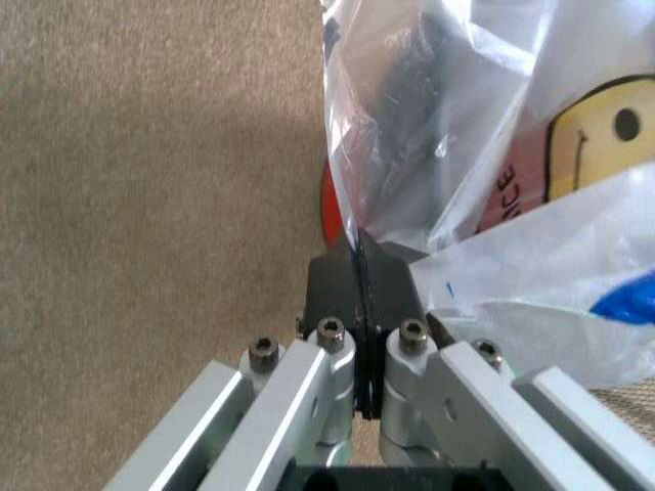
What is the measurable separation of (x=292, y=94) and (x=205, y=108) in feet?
0.367

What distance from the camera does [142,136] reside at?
15.45 inches

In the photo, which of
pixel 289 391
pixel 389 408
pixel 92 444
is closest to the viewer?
pixel 289 391

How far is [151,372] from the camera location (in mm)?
358

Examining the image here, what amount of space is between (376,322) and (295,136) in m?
0.366

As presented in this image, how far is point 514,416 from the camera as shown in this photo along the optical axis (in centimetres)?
6.2

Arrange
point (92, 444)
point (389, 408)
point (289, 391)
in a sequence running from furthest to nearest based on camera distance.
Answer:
1. point (92, 444)
2. point (389, 408)
3. point (289, 391)

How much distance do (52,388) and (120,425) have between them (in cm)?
7.1

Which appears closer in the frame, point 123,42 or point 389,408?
point 389,408

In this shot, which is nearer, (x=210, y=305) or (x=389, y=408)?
(x=389, y=408)

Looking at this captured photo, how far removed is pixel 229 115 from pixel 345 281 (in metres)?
0.358

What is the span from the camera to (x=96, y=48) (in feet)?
1.286

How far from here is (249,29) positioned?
439mm

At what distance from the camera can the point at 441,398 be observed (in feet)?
0.254

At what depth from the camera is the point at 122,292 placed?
0.364 metres

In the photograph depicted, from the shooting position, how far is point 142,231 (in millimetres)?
378

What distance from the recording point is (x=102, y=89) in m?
0.388

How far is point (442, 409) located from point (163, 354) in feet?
1.169

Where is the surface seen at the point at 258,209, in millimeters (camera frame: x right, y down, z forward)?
(-82, -35, 413)

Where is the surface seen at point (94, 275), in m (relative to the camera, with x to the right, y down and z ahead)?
(-0.249, 0.024, 0.360)

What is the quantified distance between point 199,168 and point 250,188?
63mm

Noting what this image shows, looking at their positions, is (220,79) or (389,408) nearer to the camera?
(389,408)

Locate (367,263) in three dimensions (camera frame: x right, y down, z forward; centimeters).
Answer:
(1.6, 0.4, 11.9)
